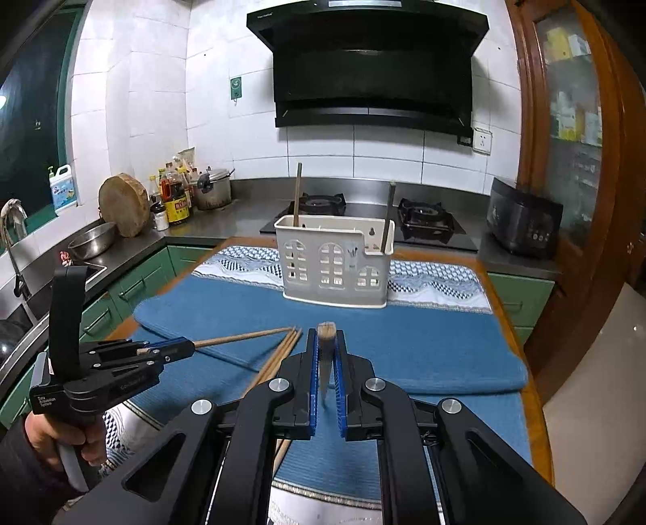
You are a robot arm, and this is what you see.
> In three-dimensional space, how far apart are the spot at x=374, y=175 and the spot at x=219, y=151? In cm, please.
Roughly 85.1 cm.
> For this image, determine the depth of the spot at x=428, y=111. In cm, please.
Roughly 83.3 cm.
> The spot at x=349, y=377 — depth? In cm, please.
Roughly 7.9 cm.
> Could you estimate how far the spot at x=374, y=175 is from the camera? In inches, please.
Roughly 43.1 in.
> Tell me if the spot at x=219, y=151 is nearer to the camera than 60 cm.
No.
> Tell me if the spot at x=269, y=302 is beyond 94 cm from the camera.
No.
